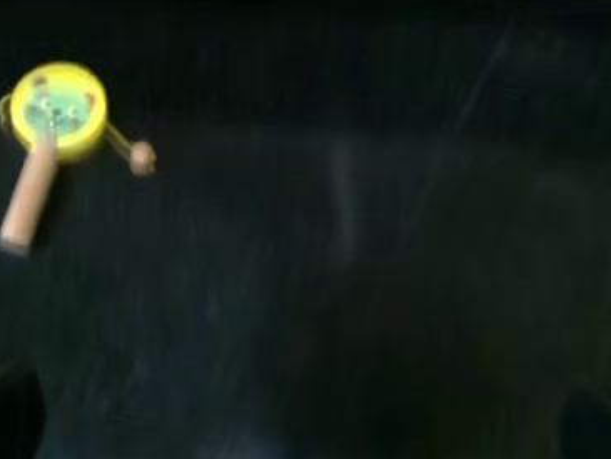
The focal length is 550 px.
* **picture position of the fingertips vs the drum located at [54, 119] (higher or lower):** lower
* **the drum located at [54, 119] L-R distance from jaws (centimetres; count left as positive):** 13.4
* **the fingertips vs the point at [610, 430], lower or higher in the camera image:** higher
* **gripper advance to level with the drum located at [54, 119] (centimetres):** 20.0
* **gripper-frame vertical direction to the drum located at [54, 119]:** down
